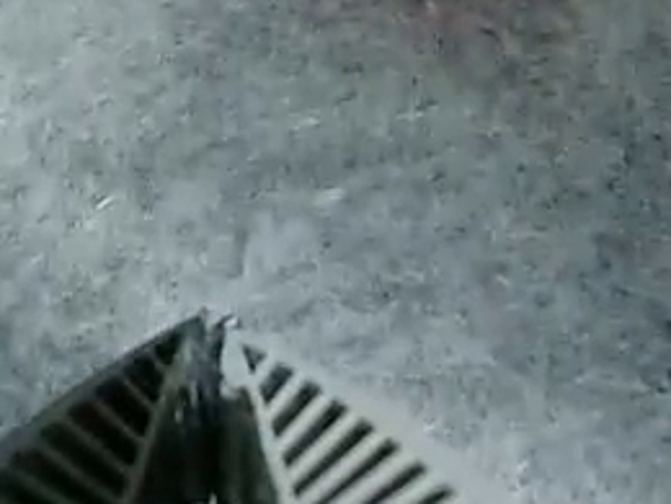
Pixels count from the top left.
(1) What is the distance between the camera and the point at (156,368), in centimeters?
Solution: The camera is 12.5 cm from the point at (156,368).
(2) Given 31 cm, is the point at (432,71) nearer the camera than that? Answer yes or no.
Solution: Yes.
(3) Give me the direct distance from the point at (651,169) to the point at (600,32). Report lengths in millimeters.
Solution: Around 28 mm, point to point.
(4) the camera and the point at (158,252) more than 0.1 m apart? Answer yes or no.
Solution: Yes.
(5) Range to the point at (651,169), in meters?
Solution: It's 0.196 m away.
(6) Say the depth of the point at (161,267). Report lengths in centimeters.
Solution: The depth is 19.2 cm.
